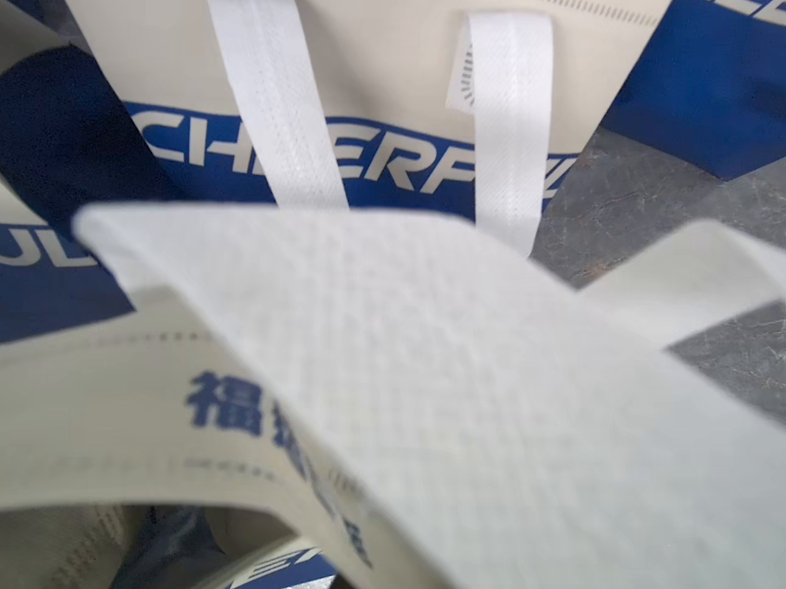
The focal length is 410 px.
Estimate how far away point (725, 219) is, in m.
0.408
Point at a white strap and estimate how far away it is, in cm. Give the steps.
Location: (253, 14)
Edge pixels: (239, 110), (317, 89)
Span in pixels = √((317 - 239)² + (110 - 89)²) = 81 px
True span ≈ 2.5 cm
Depth = focal length · true span / span in pixels = 410 · 2.5 / 81 = 12.7 cm
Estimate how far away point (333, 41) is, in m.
0.138
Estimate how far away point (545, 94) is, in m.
0.131
